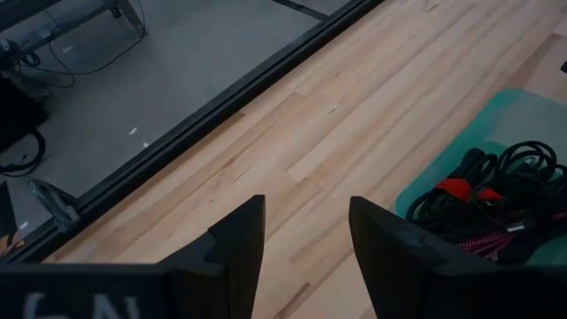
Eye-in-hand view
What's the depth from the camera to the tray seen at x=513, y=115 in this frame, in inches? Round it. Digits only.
13

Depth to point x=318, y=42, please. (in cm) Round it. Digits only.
46

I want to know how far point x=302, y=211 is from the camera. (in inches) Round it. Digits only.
13

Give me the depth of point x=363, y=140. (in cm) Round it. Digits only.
35

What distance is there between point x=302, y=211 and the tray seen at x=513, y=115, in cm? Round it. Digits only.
27

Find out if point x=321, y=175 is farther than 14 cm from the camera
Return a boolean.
true

